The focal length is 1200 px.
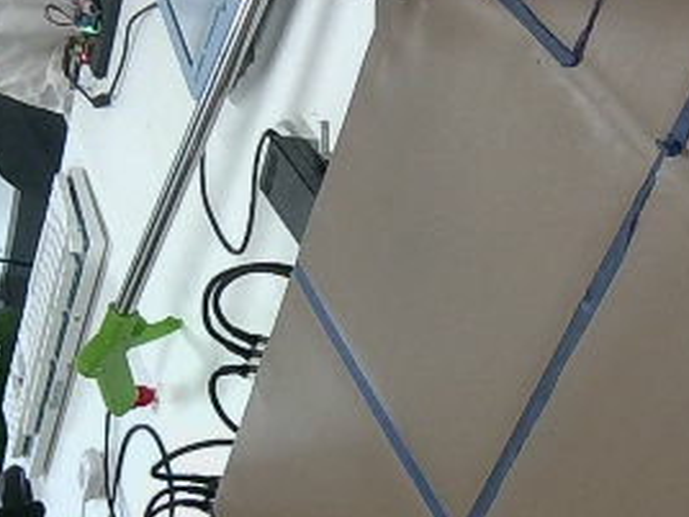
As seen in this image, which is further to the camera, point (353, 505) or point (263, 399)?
point (263, 399)

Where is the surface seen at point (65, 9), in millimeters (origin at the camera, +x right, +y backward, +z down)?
(-300, -1351, -268)

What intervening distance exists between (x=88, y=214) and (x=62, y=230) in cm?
4.1

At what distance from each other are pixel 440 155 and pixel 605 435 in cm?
18.4

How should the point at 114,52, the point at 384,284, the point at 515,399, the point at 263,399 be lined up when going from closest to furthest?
the point at 515,399 → the point at 384,284 → the point at 263,399 → the point at 114,52

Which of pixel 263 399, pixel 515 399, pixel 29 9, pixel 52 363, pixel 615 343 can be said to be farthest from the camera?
pixel 29 9

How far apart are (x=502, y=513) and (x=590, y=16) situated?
241 millimetres

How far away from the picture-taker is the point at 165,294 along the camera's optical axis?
47.27 inches

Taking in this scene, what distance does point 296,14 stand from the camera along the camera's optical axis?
932 mm

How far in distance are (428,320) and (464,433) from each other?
6.6 centimetres

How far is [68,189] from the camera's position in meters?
1.391

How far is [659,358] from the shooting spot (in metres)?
0.489

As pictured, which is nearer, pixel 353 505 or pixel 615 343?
pixel 615 343

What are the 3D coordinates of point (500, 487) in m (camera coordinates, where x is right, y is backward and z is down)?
(0.077, -0.587, 0.114)

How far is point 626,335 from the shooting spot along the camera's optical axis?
50.7 cm

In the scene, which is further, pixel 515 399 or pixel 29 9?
pixel 29 9

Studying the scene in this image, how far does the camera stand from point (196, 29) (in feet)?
3.388

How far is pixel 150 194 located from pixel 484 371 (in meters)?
0.690

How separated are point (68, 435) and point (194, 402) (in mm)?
411

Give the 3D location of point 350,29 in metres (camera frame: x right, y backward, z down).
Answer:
(0.005, -0.859, -0.160)

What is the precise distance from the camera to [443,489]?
0.631 metres

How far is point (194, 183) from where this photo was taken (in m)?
1.119

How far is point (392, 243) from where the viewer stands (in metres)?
0.675
